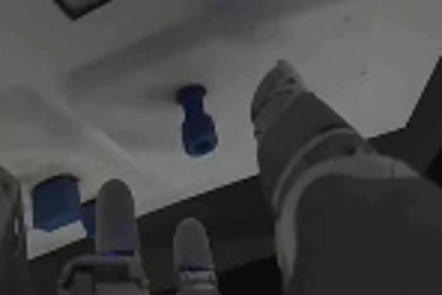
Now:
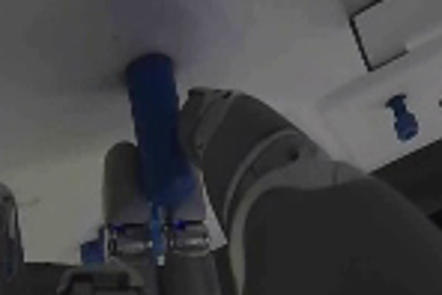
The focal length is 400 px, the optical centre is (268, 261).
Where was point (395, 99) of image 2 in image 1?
[189, 91]
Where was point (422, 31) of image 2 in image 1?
out of view
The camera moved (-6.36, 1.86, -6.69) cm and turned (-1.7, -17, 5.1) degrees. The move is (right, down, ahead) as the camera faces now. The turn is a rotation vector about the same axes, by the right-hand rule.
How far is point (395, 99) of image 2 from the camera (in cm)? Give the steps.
Match in image 1: (189, 91)
Lens distortion: too large to triangulate
Depth by eye ≈ 21.5 cm
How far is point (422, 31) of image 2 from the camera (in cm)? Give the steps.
Match in image 1: out of view, so can't triangulate
Depth by eye ≈ 14.2 cm
